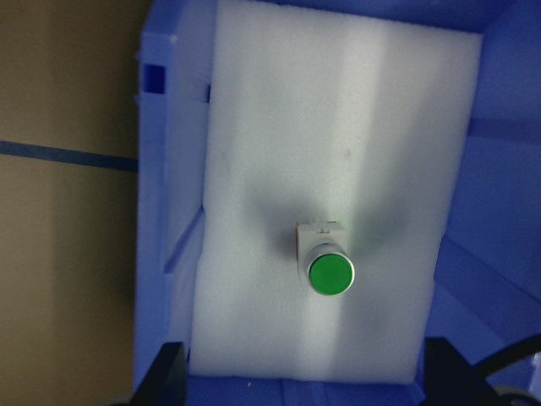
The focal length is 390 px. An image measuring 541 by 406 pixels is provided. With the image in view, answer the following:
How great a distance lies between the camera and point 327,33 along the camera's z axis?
27.5cm

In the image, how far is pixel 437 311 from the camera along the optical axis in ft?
1.053

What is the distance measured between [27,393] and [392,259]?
0.334 metres

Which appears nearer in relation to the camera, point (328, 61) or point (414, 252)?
point (328, 61)

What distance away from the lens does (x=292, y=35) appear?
0.898 ft

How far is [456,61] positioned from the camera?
0.284 m

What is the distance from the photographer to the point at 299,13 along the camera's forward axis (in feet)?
0.890

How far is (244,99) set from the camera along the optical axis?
0.283 meters

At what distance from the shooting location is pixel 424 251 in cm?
31.8

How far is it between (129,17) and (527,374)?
13.29 inches

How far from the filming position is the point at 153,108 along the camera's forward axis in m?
0.172

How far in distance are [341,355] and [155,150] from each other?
0.823 feet

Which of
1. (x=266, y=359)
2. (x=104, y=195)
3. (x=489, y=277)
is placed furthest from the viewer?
(x=266, y=359)

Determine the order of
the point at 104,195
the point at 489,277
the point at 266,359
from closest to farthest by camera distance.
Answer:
the point at 489,277 < the point at 104,195 < the point at 266,359

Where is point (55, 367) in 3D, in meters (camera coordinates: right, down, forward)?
(-0.186, 0.141, 0.332)

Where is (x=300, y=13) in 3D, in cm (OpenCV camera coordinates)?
(1.8, -13.1, 27.1)

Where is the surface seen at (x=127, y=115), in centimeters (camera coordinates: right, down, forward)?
(-10.7, -6.3, 28.5)

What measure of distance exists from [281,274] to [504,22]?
24.1 centimetres

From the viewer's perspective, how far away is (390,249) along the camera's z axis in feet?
1.036

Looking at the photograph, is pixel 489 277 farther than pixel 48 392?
No

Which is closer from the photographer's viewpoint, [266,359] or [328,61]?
[328,61]

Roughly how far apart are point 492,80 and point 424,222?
0.370 feet

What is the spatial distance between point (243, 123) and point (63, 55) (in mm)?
134
